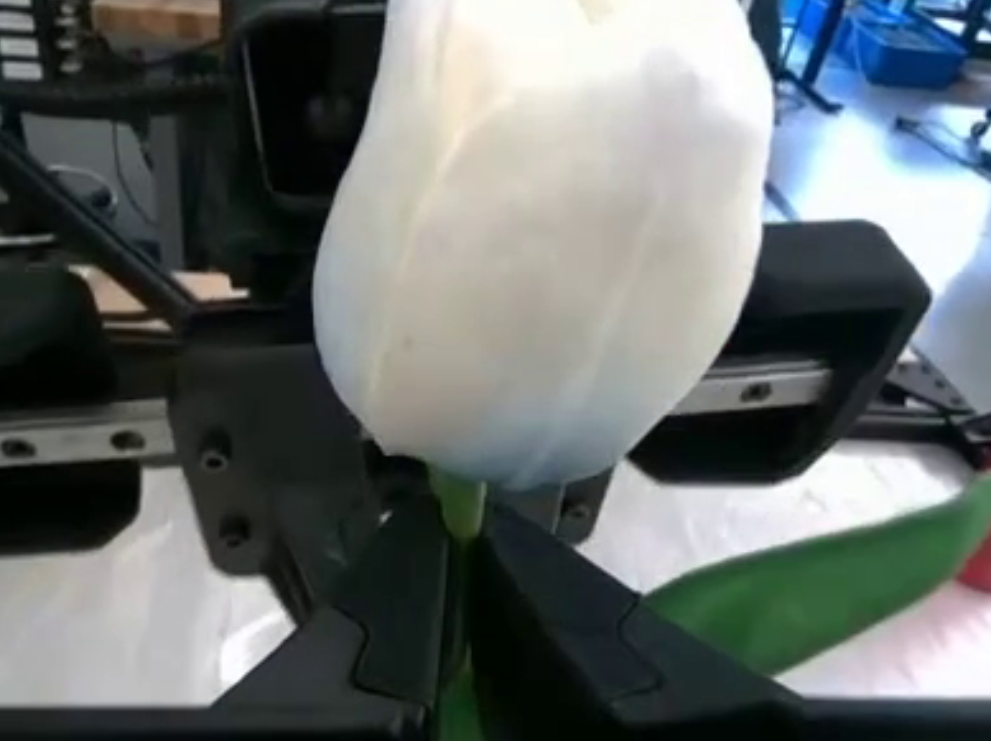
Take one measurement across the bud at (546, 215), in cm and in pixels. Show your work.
True size ≈ 4.4 cm
Edges: (353, 160), (753, 274)
Apparent size = √((753 − 353)² + (274 − 160)²) = 416 px
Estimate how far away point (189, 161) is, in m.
1.548
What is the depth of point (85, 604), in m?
0.441
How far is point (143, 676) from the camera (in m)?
0.412
